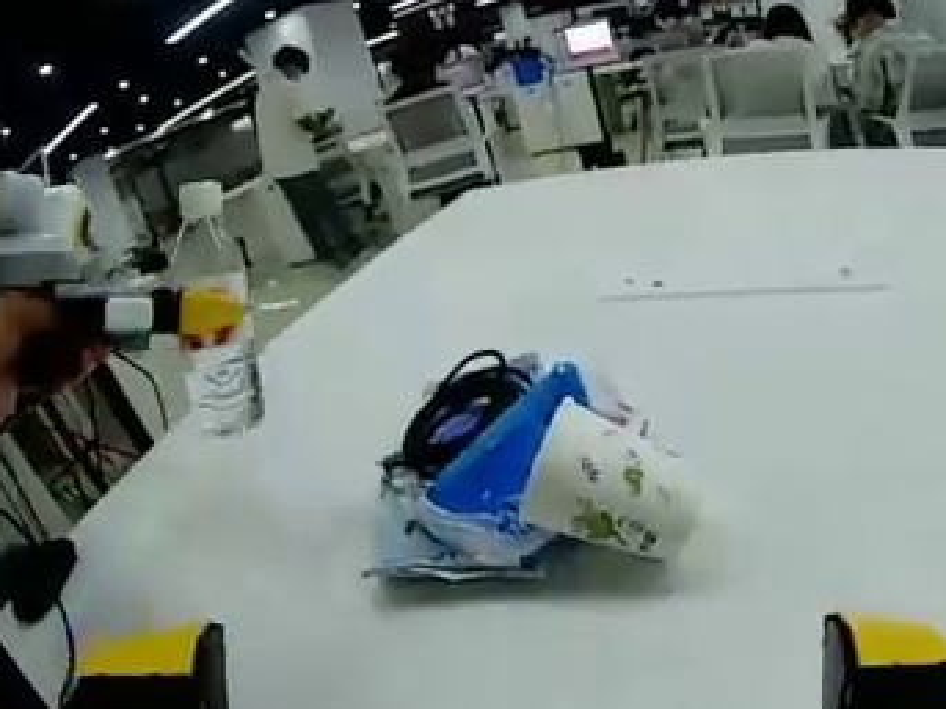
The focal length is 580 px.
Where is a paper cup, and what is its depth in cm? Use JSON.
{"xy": [613, 489], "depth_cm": 26.7}
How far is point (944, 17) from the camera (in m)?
3.076
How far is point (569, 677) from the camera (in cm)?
24.6
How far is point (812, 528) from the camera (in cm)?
27.7
